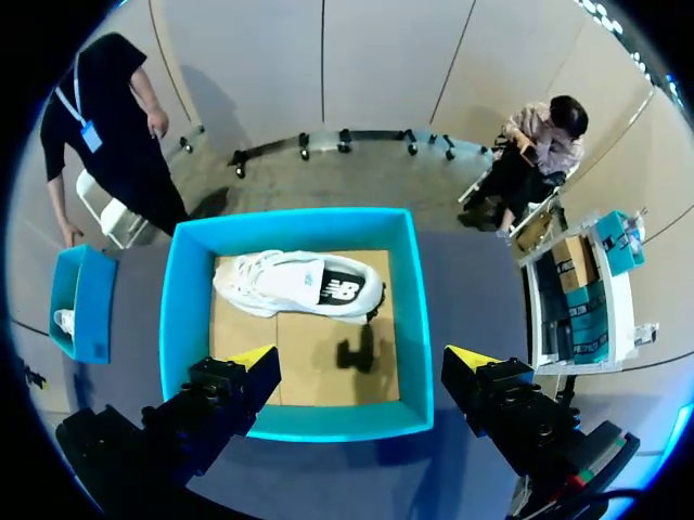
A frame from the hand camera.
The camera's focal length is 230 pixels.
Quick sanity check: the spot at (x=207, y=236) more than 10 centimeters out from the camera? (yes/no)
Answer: Yes.
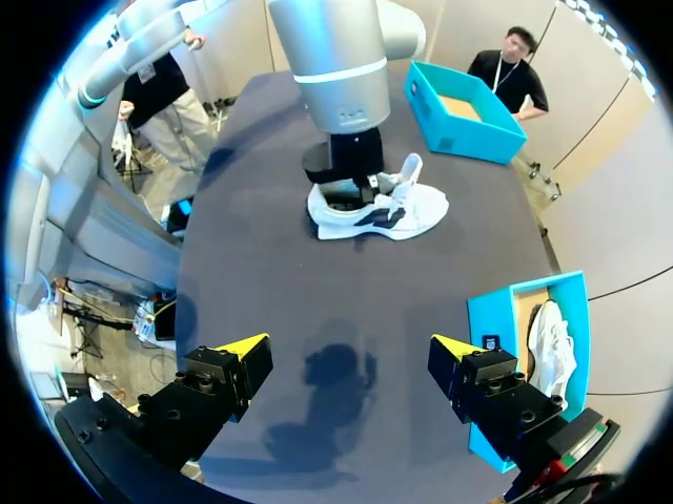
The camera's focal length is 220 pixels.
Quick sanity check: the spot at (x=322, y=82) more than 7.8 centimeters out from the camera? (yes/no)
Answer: Yes.
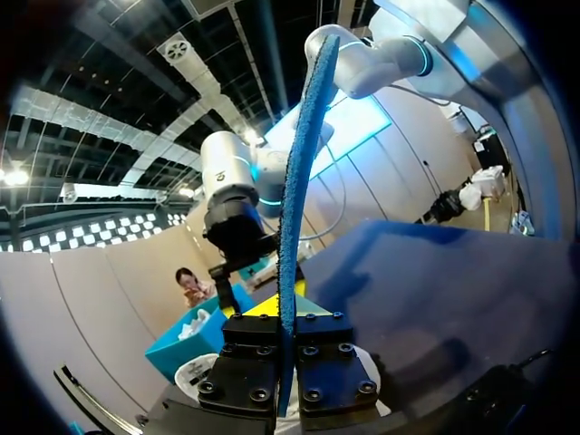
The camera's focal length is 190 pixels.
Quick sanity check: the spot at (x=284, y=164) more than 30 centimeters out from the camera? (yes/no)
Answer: Yes.
